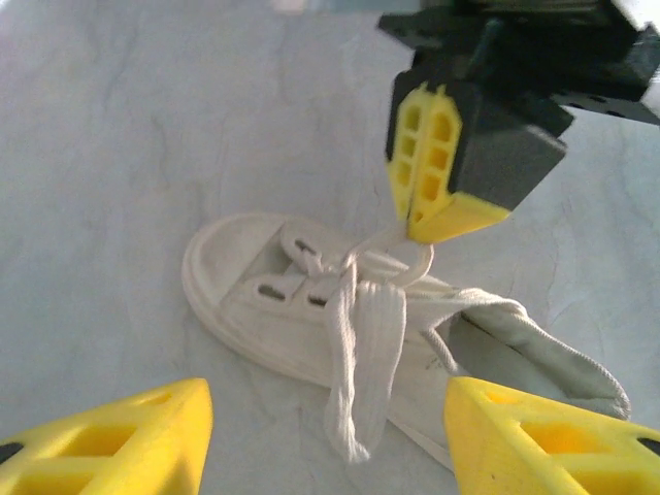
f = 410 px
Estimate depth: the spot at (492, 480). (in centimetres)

About 7.0 cm

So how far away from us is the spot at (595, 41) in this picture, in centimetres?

About 12.6 cm

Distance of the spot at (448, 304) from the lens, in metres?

About 0.176 m

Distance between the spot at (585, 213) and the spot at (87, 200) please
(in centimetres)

About 39.8 cm

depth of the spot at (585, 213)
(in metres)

About 0.313 m

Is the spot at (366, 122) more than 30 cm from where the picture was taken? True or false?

True

